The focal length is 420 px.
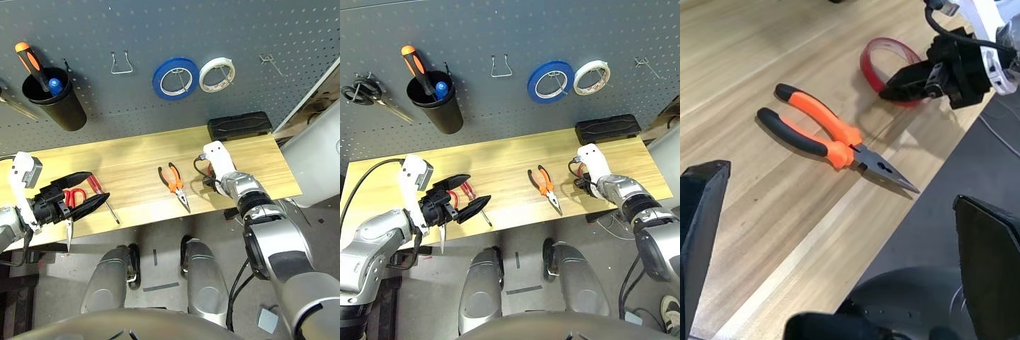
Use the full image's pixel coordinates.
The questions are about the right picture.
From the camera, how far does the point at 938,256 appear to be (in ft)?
3.610

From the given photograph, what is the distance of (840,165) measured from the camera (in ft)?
1.162

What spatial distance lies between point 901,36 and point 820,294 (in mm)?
328

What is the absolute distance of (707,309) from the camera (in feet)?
0.841

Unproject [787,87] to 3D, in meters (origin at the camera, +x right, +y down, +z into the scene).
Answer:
(-0.057, -0.073, 0.369)

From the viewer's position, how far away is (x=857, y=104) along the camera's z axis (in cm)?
40.5

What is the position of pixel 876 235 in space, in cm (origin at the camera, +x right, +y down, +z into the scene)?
(2.0, 5.2, 33.4)

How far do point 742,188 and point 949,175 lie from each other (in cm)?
103.4

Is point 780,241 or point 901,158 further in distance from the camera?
point 901,158

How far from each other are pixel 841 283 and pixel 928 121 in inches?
7.97

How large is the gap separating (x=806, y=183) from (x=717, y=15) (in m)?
0.201

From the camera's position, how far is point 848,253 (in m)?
0.316

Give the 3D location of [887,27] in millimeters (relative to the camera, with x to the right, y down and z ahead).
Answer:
(43, -168, 495)

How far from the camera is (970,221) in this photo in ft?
0.382

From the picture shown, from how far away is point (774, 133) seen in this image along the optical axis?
346mm

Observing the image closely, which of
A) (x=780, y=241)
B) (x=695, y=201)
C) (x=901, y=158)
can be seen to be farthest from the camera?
(x=901, y=158)

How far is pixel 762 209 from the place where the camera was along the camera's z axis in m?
0.309

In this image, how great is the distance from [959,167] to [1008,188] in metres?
0.175

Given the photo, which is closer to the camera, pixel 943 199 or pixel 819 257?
pixel 819 257

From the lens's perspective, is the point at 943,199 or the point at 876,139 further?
the point at 943,199

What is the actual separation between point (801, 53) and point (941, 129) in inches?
6.31

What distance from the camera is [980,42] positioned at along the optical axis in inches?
13.88

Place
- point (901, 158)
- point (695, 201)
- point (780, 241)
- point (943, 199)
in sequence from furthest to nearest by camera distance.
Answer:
point (943, 199), point (901, 158), point (780, 241), point (695, 201)
